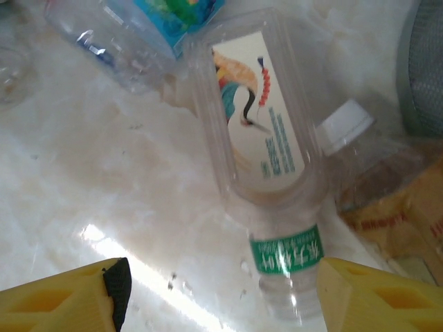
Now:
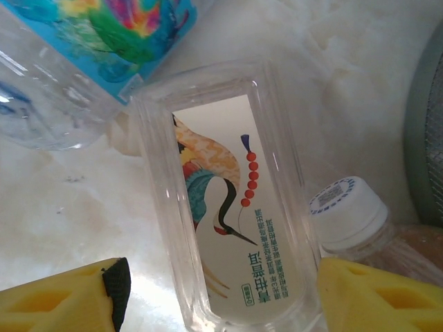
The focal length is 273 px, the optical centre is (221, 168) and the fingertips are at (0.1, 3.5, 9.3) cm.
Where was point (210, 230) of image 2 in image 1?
[237, 123]
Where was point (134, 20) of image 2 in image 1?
out of view
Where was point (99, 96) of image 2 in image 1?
[162, 45]
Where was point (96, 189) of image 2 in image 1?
[151, 133]
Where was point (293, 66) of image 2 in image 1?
[301, 32]
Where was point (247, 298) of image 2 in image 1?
[265, 172]
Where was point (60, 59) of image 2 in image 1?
[142, 15]
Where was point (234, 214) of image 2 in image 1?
[254, 111]
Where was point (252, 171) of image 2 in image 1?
[266, 81]
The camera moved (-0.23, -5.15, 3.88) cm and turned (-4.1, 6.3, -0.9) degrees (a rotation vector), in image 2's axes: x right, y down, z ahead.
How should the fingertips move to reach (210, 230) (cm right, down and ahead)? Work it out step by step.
Same point in image 1: (237, 123)
Lens distortion: small
Corrected for the turn = (237, 123) rotated by (4.1, -6.3, 0.9) degrees = (208, 103)
Parallax in y = 103 - 230 = -127 px
Pixels from centre = 103 - 168 = -65 px
Depth = (focal length · move down - pixels from centre · move ahead) / parallax = (273 · (-5.15) - (-65) · 3.88) / (-127) = (-1405.95 - (-252.2)) / (-127) = -1153.75 / (-127) = 9.1 cm
Right of the camera = (x - centre x) · depth / focal length = (210 - 221) · 9.1 / 273 = -0.4 cm
Down from the camera = (y - centre y) · depth / focal length = (230 - 168) · 9.1 / 273 = 2.1 cm
Offset = (right, down, depth) - fingertips = (-0.4, 2.1, 9.1) - (0.1, 3.5, 9.3) = (-0.5, -1.4, -0.2) cm
Between the fingers? maybe
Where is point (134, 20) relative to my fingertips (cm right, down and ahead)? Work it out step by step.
Same point in image 1: out of view, so can't triangulate
Estimated depth ≈ 9.1 cm
Right of the camera = (x - centre x) · depth / focal length = (134 - 221) · 9.1 / 273 = -2.9 cm
Down from the camera = (y - centre y) · depth / focal length = (20 - 168) · 9.1 / 273 = -4.9 cm
Offset = (right, down, depth) - fingertips = (-2.9, -4.9, 9.1) - (0.1, 3.5, 9.3) = (-3.0, -8.4, -0.2) cm
Between the fingers? no
